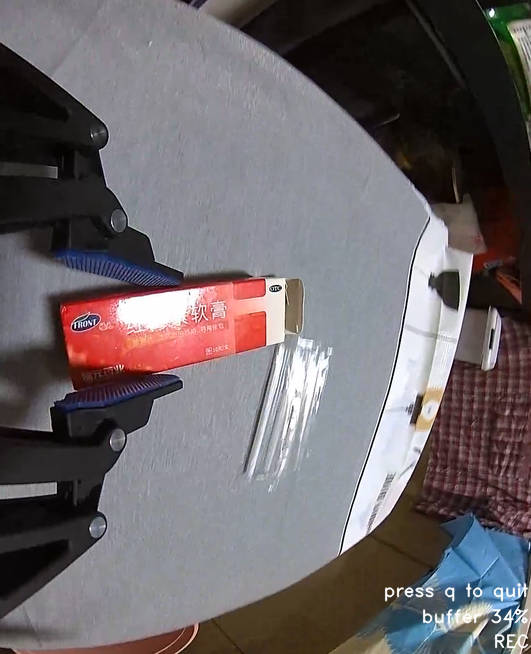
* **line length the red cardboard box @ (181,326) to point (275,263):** 7.9 cm
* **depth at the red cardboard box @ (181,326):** 12.1 cm
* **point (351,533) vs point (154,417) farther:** point (351,533)
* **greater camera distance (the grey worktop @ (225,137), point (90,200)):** the grey worktop @ (225,137)
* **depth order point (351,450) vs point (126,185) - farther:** point (351,450)
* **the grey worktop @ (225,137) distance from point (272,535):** 29.7 cm
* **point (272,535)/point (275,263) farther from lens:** point (272,535)
